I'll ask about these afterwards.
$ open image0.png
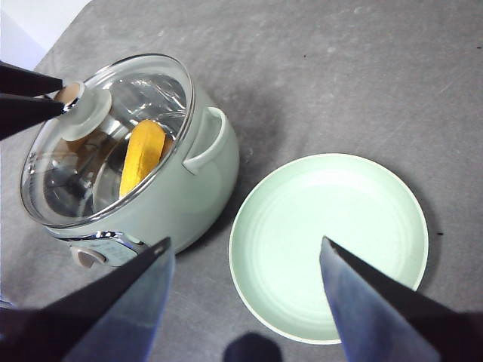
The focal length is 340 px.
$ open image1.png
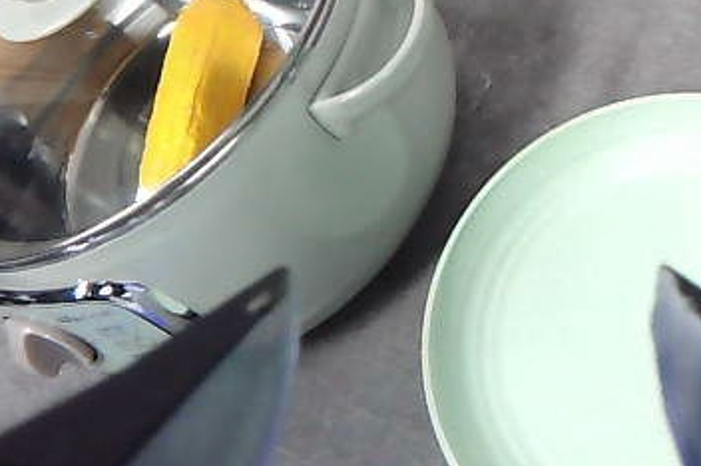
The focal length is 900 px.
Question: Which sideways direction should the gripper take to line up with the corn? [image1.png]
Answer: left

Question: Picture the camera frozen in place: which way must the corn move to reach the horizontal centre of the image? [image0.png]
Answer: right

